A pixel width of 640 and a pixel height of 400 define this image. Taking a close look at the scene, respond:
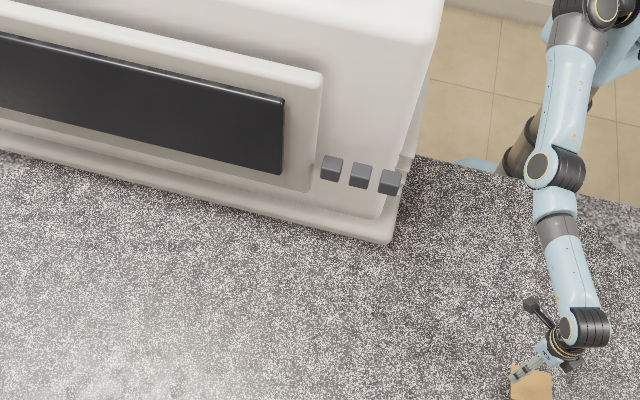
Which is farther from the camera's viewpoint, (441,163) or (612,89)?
(612,89)

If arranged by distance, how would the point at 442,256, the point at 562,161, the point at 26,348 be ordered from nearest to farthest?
the point at 562,161 → the point at 26,348 → the point at 442,256

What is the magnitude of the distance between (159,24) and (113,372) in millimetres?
730

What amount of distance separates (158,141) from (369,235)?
0.544 m

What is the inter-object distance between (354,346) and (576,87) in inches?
28.32

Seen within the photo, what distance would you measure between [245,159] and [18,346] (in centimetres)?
64.5

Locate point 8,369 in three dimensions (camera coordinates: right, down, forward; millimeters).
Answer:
(-661, 359, 1234)

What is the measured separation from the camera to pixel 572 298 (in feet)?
3.377

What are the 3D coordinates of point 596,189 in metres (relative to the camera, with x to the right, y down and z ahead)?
(1.229, -0.047, 2.585)

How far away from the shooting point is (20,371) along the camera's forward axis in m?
1.233

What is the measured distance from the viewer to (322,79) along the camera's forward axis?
39.32 inches

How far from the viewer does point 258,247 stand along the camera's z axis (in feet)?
4.679

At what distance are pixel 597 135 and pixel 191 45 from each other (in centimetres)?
232.2

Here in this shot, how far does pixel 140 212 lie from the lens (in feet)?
4.769

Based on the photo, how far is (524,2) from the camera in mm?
3026

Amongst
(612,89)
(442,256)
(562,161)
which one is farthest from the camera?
(612,89)

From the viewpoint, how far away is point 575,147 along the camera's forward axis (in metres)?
1.165

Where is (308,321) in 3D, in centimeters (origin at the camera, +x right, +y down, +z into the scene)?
(-2.6, 27.9, 133.7)

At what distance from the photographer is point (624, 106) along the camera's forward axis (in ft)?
9.391

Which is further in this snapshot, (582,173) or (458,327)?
(458,327)

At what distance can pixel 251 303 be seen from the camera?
4.427 ft

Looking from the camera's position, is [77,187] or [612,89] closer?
[77,187]

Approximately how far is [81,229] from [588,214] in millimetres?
1302
